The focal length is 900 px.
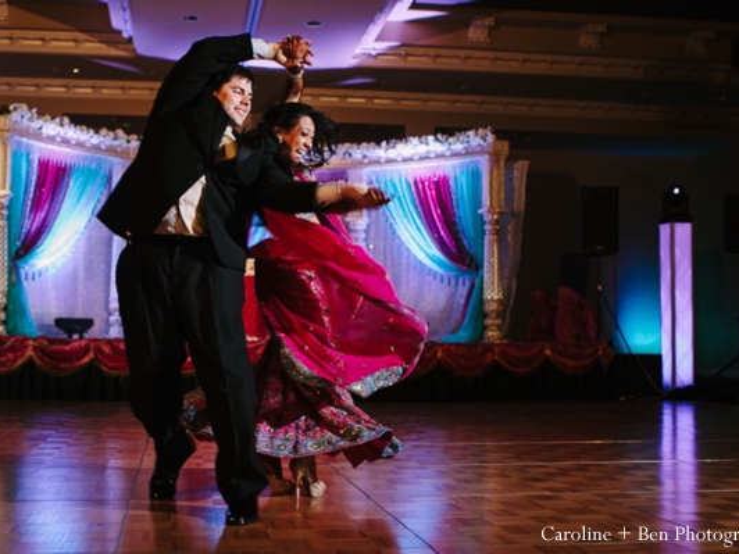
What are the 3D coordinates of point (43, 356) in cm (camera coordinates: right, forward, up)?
(-268, 742, -65)

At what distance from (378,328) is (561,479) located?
859 millimetres

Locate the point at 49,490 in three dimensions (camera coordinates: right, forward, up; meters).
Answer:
(-0.97, 2.74, -0.65)

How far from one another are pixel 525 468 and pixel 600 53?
6616mm

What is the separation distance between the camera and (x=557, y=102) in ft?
33.3

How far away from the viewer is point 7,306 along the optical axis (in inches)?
324

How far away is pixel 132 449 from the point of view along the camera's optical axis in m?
4.03

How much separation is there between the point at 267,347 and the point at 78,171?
6.56 meters

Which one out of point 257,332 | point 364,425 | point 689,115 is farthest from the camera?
point 689,115

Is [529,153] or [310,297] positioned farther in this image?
[529,153]

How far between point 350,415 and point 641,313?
8740mm

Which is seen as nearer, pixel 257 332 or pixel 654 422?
pixel 654 422

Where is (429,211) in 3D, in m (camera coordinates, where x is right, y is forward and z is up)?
(0.62, 9.27, 0.67)

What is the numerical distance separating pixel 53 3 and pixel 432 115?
160 inches

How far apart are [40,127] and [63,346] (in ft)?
7.37

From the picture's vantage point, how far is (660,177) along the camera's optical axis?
1120 cm

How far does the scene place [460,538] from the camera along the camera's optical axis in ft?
6.90

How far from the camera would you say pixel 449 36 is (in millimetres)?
8898

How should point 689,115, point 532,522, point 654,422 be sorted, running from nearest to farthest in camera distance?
1. point 532,522
2. point 654,422
3. point 689,115

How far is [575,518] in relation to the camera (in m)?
2.33

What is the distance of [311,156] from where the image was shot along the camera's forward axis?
2.96 metres

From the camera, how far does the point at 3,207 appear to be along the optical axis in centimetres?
812

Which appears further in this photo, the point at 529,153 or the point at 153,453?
the point at 529,153
